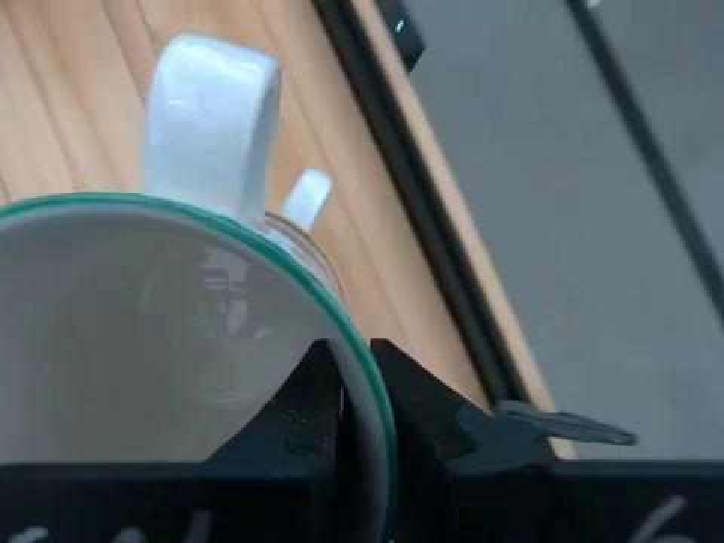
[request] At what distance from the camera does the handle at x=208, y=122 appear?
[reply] 3.0 inches.
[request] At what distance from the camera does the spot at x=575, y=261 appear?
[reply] 54.2 inches.
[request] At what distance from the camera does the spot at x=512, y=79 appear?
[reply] 56.4 inches.
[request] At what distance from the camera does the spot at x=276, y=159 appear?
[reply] 12.7 inches.
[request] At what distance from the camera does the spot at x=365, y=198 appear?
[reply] 13.2 inches.
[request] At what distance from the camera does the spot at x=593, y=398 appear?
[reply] 51.2 inches.
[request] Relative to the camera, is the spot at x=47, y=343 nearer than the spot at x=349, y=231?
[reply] Yes.
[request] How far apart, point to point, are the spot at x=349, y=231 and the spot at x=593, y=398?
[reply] 46.9 inches.
